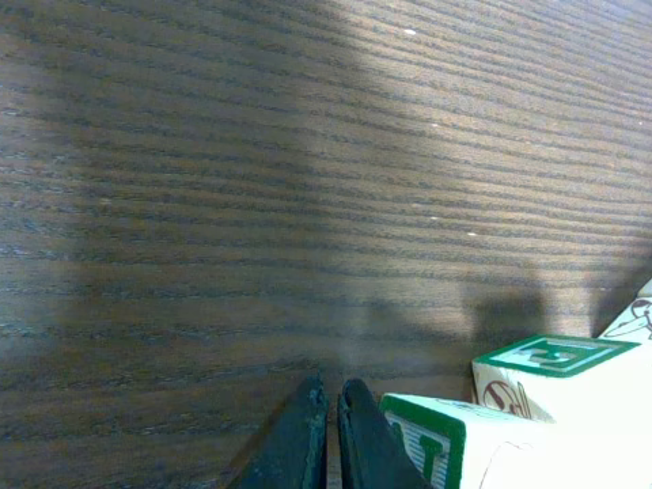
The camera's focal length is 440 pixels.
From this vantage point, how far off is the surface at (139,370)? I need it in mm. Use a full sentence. Looking through the camera, the surface at (139,370) is about 84 millimeters away.
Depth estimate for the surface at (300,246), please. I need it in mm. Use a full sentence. The depth of the surface at (300,246) is 100 millimeters.
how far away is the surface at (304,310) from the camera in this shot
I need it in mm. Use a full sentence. The distance between the camera and the surface at (304,310) comes out to 99 millimeters.
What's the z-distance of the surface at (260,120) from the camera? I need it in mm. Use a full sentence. The surface at (260,120) appears at a camera distance of 99 millimeters.
